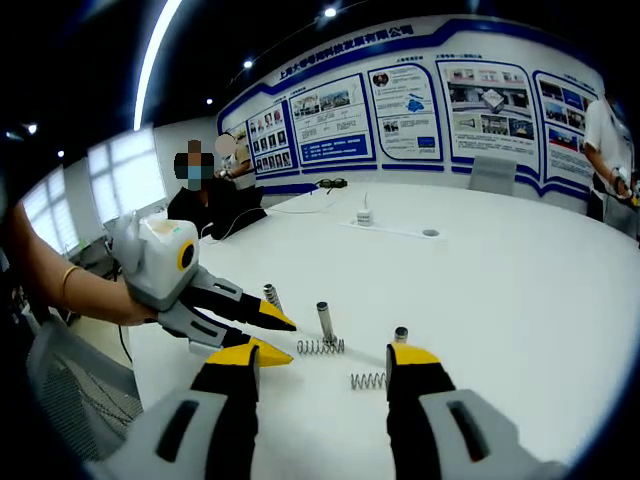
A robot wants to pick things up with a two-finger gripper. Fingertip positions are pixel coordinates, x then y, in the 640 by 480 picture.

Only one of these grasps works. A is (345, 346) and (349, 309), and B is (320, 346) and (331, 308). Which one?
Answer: B

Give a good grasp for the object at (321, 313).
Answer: [[321, 345], [333, 309]]

